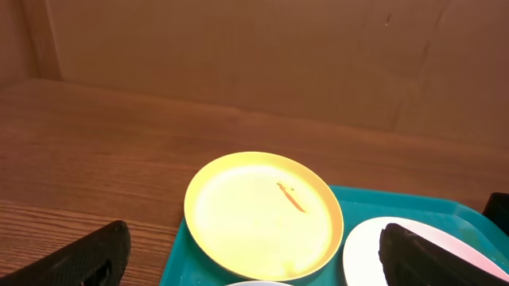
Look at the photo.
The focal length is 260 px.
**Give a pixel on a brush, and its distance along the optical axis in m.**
There isn't a brush in this view.

**Find the depth of the yellow-green plate.**
Roughly 0.311 metres from the viewpoint.

**At which pixel can you see a white plate, and how far away, in m?**
(366, 254), 0.283 metres

